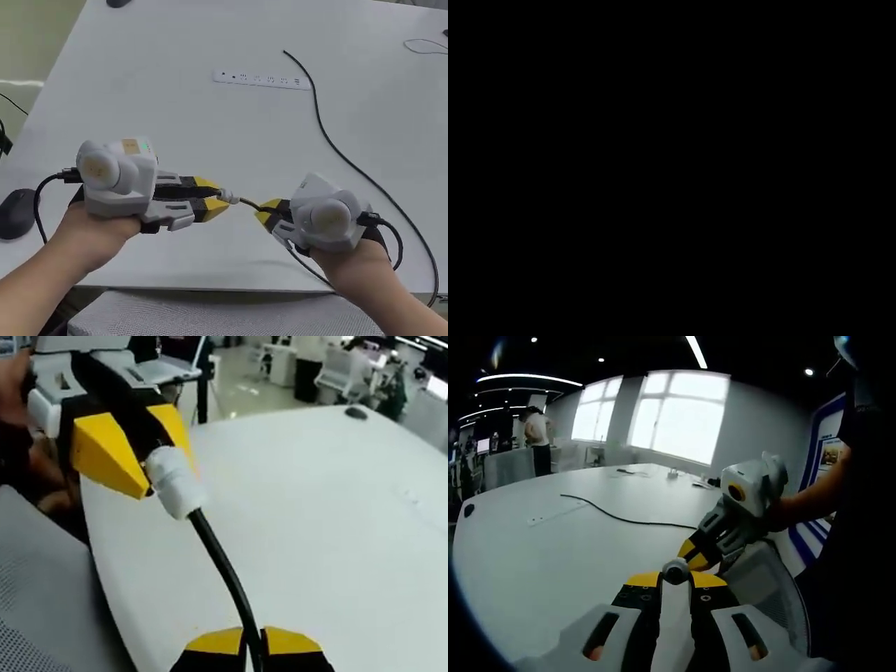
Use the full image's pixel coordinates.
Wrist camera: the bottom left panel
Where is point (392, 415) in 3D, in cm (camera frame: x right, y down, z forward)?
(163.3, -90.0, 182.1)

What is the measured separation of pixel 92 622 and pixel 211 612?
145 mm

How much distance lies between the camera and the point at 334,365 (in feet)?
7.705

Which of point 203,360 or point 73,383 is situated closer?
point 73,383

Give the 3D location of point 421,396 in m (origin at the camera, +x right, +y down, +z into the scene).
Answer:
(0.885, -0.510, 0.731)

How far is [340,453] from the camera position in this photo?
552 millimetres

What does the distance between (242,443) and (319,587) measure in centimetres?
38.3

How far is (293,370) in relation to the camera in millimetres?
3456

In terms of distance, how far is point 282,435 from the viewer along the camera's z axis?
0.596m

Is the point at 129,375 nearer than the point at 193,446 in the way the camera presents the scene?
Yes

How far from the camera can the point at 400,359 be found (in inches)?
97.48

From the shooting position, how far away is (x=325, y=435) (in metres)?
0.630

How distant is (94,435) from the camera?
0.092 metres

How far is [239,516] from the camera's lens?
0.368 metres

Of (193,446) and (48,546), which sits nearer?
(48,546)

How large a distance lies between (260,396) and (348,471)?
126.08 inches

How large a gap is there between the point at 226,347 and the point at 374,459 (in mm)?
5406
